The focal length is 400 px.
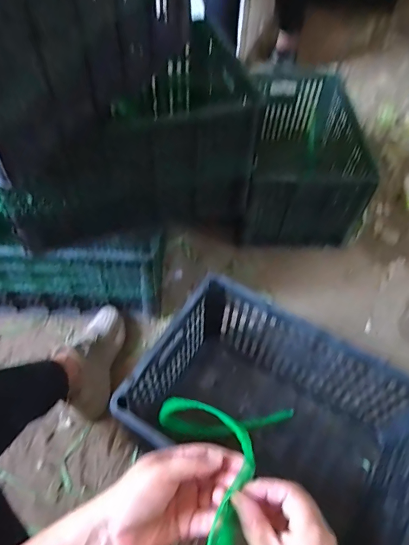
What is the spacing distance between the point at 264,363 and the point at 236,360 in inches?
2.67

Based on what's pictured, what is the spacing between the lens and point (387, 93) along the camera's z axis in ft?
5.37

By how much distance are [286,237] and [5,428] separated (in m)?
0.79

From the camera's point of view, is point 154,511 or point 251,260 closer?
point 154,511

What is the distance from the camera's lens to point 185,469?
0.30m

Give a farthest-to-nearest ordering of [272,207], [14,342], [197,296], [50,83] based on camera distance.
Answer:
[272,207] > [14,342] > [197,296] > [50,83]

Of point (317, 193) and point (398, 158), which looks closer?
point (317, 193)

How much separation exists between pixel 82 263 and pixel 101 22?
39.0cm

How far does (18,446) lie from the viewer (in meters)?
0.74

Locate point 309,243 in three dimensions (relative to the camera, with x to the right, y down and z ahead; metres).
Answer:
(0.277, -0.074, 1.070)

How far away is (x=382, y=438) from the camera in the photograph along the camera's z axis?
75.3 cm

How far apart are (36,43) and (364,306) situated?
85.4 centimetres

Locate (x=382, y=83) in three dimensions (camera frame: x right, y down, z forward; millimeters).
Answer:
(706, -743, 1687)

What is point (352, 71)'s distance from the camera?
1736mm

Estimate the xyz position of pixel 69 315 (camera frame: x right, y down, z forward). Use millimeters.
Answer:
(-319, 104, 920)

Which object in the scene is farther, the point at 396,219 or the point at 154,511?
the point at 396,219

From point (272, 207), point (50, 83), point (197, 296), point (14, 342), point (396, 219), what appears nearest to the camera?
point (50, 83)

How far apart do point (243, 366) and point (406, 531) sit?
426mm

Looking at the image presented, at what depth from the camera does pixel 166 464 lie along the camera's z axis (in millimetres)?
305

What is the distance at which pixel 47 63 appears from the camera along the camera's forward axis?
48.0 centimetres

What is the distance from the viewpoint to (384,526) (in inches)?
22.10

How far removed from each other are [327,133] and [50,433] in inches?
43.02

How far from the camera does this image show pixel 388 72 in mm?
1770
